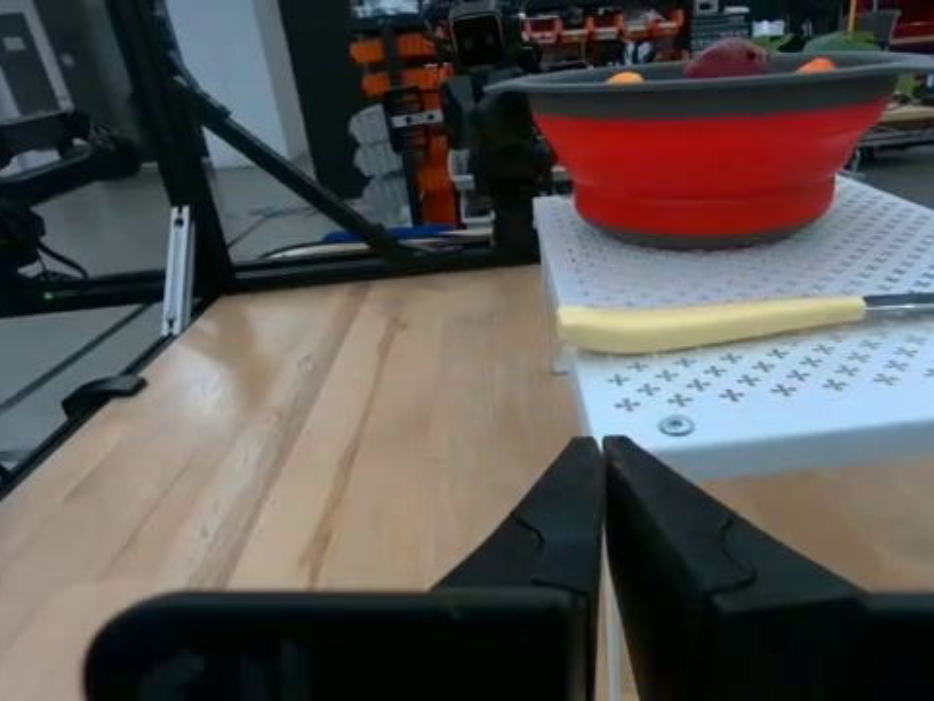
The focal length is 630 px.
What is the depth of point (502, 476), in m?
0.383
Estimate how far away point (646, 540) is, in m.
0.072
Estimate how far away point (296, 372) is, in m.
0.537
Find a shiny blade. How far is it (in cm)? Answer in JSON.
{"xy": [923, 302], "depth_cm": 22.8}
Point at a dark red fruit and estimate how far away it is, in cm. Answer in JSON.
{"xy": [732, 59], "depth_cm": 30.2}
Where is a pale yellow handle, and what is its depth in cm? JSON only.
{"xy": [623, 332], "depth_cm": 21.0}
